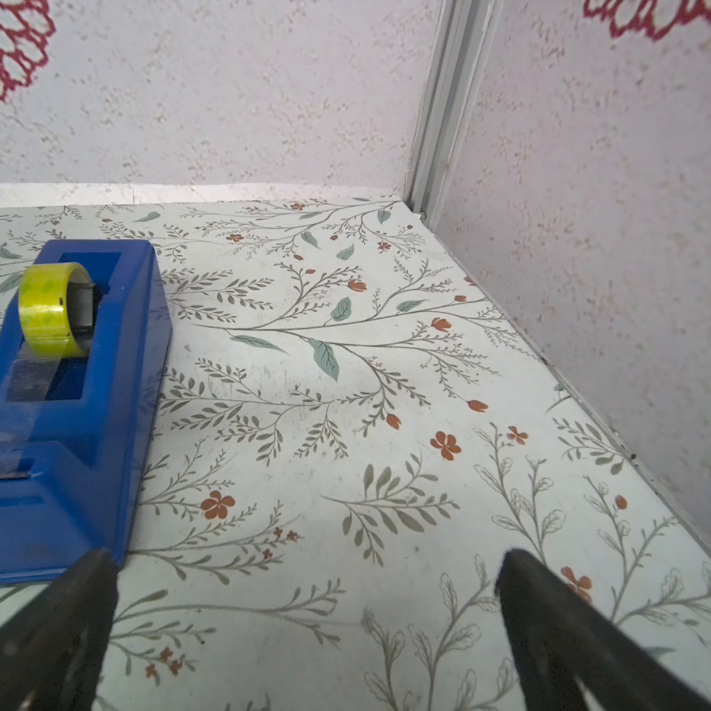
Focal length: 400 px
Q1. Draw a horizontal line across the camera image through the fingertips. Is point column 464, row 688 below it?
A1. Yes.

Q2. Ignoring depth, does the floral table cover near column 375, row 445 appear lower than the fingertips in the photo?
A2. No.

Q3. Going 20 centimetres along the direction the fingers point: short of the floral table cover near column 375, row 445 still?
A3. No

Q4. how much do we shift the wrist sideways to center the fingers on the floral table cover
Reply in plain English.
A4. Estimate: 3.5 centimetres right.

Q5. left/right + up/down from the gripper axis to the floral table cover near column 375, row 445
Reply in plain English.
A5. You'd move 3.5 centimetres right and 5.6 centimetres down.

